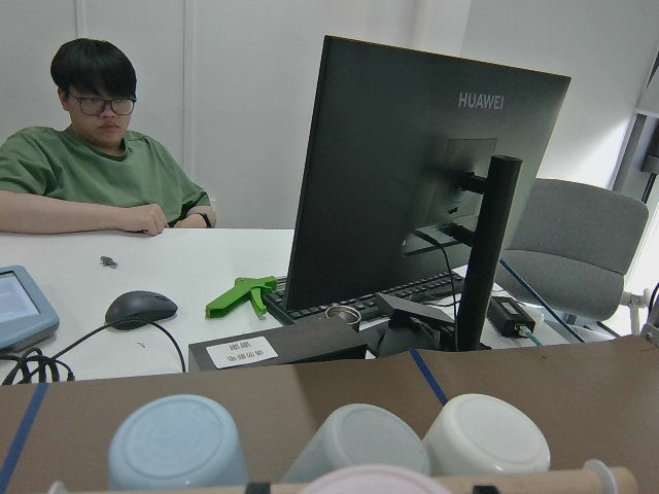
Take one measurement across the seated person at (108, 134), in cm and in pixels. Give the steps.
Real span ≈ 45.1 cm
Edges: (108, 41), (108, 230)
Span in pixels = 230 - 41 = 189 px
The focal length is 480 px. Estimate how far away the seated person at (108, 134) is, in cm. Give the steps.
Depth = focal length × real span / span in pixels = 480 × 45.1 / 189 = 114.5 cm
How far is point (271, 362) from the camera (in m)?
0.596
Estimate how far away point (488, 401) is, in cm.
26.7
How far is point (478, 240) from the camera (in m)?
0.652
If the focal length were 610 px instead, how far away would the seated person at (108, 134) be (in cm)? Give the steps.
Depth = focal length × real span / span in pixels = 610 × 45.1 / 189 = 145.6 cm
